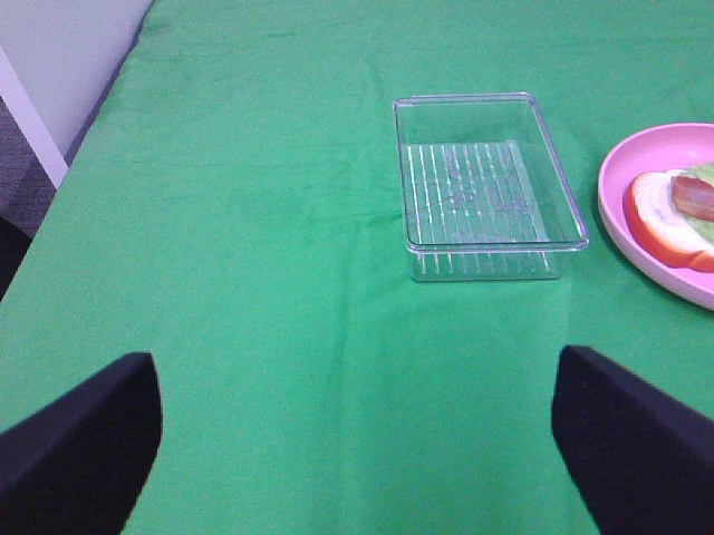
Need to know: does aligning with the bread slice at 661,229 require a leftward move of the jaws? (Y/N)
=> N.
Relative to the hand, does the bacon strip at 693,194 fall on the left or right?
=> Right, I think.
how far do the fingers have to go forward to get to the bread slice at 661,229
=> 0.314 meters in the pointing direction.
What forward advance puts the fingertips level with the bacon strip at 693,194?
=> Roughly 0.335 meters.
